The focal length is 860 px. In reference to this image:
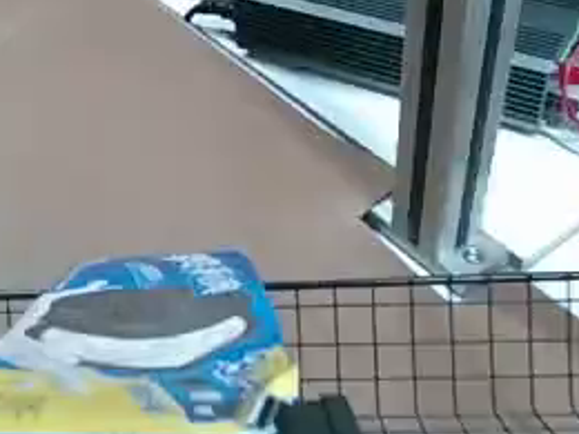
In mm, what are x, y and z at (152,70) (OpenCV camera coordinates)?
(-110, -117, 675)

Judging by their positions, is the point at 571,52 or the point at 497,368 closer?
the point at 497,368

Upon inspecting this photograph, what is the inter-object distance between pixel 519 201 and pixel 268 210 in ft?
0.52

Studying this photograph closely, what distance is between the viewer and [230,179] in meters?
0.58

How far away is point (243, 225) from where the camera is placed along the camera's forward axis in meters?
0.55

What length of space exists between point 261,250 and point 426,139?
0.13 metres

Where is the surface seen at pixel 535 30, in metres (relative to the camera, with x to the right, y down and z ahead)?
(0.166, -0.129, 0.605)

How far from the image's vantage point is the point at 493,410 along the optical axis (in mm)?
450

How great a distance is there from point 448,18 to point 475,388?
192mm

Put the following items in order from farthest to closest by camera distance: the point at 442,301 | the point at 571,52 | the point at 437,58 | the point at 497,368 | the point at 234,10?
the point at 234,10, the point at 571,52, the point at 442,301, the point at 497,368, the point at 437,58

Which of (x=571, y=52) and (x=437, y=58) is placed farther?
(x=571, y=52)

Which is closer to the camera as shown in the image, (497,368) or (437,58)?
(437,58)

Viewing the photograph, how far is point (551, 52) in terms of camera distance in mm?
587

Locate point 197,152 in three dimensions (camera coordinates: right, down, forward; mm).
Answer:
(-66, -46, 603)

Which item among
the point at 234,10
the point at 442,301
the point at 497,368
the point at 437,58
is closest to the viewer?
the point at 437,58

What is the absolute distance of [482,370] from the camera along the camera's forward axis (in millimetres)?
476

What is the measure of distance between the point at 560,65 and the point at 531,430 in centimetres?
25.1

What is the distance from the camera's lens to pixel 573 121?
0.61 metres

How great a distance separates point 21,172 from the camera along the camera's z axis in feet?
1.95

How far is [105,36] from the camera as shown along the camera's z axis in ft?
2.33

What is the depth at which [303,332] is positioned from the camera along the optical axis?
0.49 meters

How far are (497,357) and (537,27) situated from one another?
9.73 inches

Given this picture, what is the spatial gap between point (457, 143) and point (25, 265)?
0.894ft
